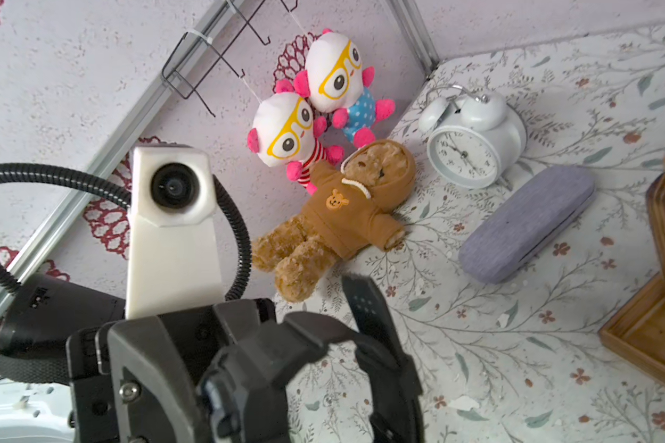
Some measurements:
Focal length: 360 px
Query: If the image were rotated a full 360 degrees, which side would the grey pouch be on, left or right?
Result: right
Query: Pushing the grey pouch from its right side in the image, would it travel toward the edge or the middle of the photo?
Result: the middle
